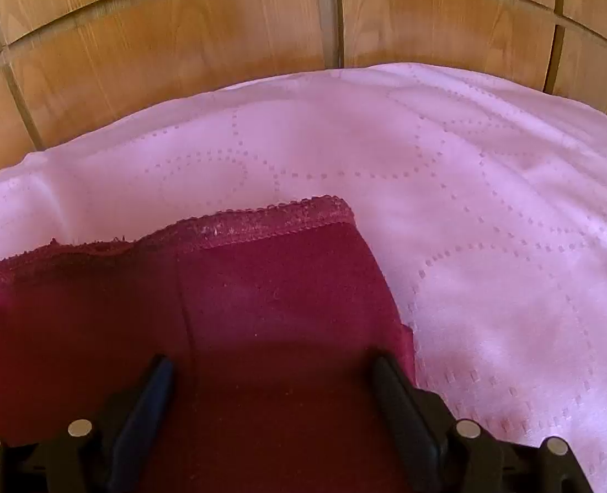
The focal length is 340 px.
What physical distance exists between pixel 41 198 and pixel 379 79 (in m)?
0.343

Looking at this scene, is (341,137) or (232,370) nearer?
(232,370)

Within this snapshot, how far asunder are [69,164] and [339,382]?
0.917 ft

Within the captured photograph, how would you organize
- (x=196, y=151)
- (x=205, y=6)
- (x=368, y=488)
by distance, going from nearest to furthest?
(x=368, y=488) < (x=196, y=151) < (x=205, y=6)

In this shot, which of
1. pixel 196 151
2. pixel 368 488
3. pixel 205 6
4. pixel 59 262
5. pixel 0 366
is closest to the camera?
pixel 368 488

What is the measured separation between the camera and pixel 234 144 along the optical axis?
0.231 meters

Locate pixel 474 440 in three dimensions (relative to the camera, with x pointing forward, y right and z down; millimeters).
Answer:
(65, 43, 45)

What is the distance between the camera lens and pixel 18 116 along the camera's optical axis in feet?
0.997

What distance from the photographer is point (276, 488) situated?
78 mm

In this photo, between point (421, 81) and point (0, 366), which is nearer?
point (0, 366)

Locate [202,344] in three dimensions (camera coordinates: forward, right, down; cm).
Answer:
(11.6, -3.6, 3.6)

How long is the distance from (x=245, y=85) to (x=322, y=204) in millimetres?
251

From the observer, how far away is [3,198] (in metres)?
0.221

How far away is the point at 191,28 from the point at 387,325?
36.9 centimetres

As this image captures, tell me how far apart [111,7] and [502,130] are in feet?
1.367

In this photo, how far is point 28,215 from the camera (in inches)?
7.89

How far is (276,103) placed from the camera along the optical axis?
0.914 feet

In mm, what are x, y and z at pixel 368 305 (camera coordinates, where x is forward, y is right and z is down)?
(125, 25, 22)

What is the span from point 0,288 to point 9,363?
48mm

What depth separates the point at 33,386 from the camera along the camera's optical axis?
0.099m

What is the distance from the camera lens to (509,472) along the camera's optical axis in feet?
0.189

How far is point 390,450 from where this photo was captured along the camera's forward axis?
8.7 cm

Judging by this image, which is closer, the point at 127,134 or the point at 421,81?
the point at 127,134
